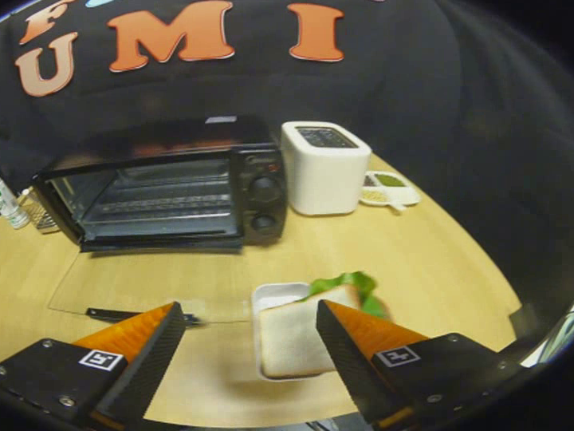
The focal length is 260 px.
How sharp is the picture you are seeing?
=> Somewhat soft and blurry
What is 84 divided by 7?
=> 12
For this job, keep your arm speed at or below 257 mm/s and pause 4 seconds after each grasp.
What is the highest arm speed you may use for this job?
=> 257 mm/s
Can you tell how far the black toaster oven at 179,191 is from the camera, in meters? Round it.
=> 0.48 metres
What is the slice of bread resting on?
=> The slice of bread is resting on a white square dish.
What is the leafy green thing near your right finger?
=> Probably lettuce
